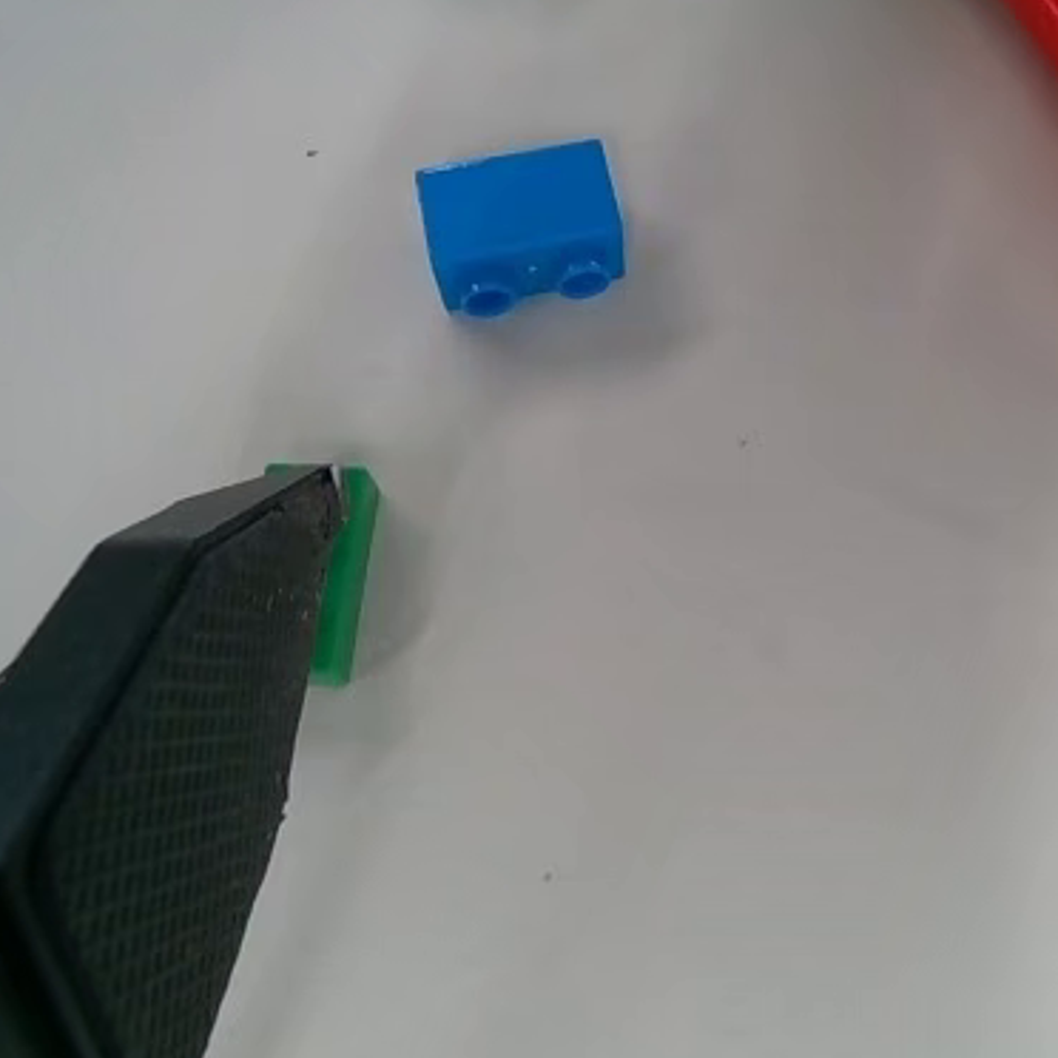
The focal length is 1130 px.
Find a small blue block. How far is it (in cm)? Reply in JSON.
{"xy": [521, 223], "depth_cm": 17.8}
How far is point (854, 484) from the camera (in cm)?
18.1
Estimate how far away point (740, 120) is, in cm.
20.8
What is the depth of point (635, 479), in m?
0.182
